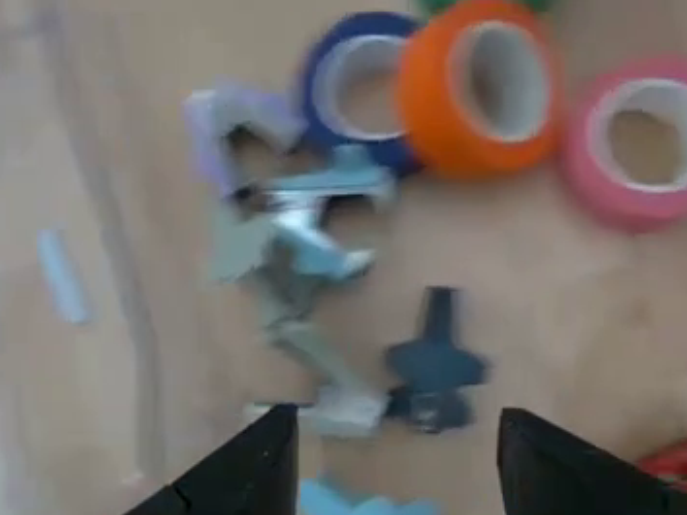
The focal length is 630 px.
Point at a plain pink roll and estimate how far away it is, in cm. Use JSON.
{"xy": [668, 88], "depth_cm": 22.9}
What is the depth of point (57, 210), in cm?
27.9
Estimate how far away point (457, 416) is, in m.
0.234
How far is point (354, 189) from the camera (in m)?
0.242
